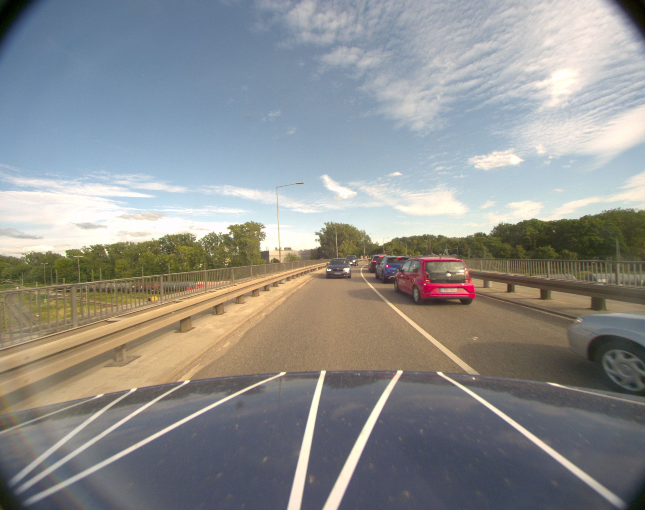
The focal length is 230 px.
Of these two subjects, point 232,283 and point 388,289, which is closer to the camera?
point 388,289

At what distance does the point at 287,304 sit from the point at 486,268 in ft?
41.5

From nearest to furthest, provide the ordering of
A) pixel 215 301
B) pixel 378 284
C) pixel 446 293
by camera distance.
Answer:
pixel 215 301
pixel 446 293
pixel 378 284

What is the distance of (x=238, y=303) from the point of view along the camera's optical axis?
6938mm

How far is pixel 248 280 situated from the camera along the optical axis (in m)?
14.2

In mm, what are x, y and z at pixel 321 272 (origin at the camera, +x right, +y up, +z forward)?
(-185, -1450, 22818)

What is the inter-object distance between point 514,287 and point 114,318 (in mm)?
11908

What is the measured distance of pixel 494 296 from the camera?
8374mm

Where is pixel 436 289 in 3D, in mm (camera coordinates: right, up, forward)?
(3217, -916, 6474)

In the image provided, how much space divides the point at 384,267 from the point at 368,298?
4.13 metres

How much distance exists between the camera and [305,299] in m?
8.92

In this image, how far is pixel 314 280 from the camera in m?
15.5

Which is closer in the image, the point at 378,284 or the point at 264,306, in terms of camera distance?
the point at 264,306

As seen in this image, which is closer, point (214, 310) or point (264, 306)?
point (214, 310)

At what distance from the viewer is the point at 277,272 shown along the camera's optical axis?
19.7 meters

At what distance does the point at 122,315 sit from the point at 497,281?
12651mm

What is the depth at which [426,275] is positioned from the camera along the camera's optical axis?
6.67m

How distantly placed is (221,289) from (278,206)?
12.0 meters

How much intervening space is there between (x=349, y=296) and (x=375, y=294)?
1121 millimetres

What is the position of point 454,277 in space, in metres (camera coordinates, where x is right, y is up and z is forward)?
(3.76, -0.56, 6.53)

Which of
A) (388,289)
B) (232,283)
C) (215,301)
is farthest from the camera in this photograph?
(232,283)

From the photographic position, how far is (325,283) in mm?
13819

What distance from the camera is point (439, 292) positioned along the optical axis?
6.39 meters
